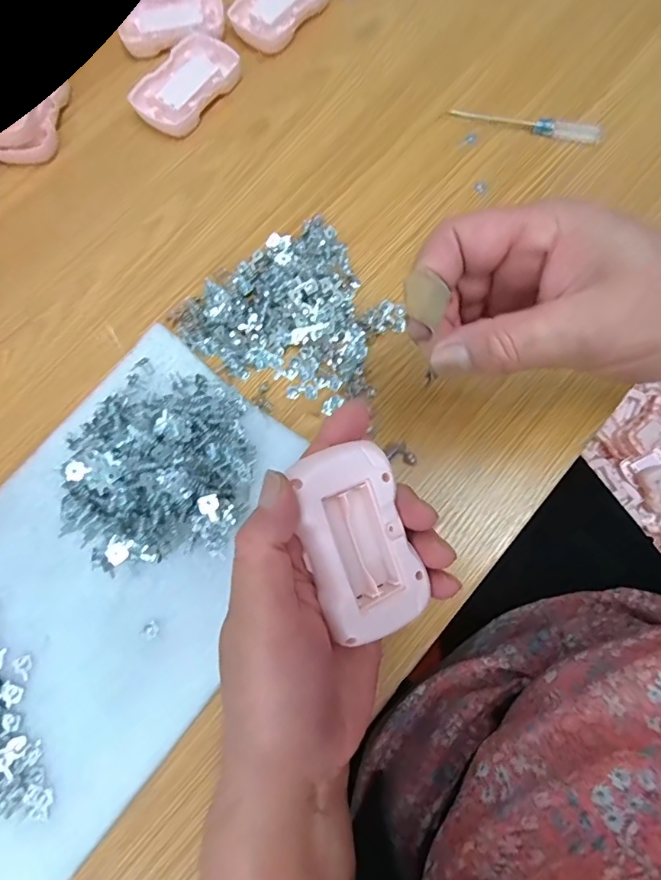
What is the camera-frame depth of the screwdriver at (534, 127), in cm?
36.3
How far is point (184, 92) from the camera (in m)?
0.375
